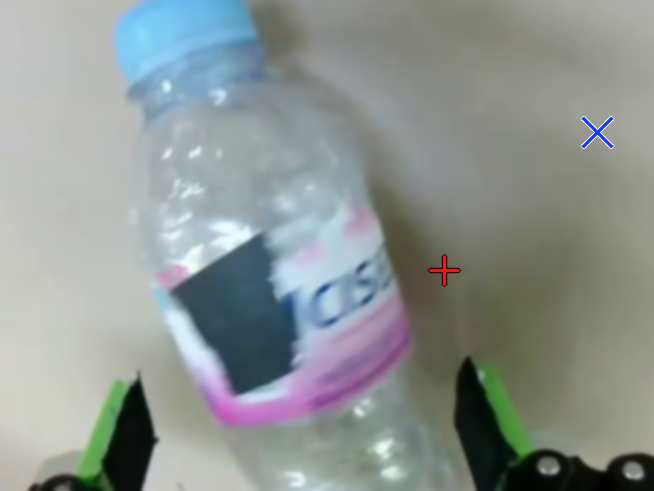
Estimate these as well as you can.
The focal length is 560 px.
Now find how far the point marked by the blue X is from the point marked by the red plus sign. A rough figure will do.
6 centimeters
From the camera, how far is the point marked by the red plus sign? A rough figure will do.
15 centimeters
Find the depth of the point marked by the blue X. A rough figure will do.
14 centimeters
